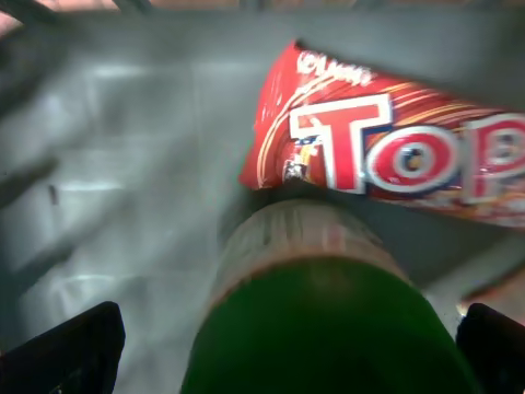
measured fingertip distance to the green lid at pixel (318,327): 31 millimetres
